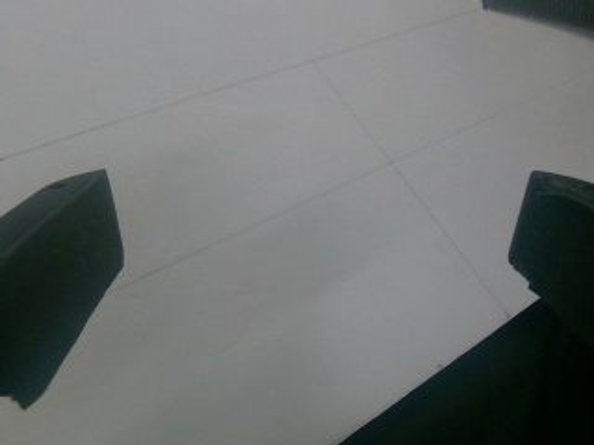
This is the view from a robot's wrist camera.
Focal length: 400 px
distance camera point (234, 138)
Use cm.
Estimated at 23.6 cm.

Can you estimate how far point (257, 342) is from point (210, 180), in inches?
It's about 3.5 in.

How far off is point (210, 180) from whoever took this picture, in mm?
It's about 220 mm away.

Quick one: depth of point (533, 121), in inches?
Somewhere near 11.1 in.

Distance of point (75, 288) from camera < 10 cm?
yes

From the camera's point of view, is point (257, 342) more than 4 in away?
yes

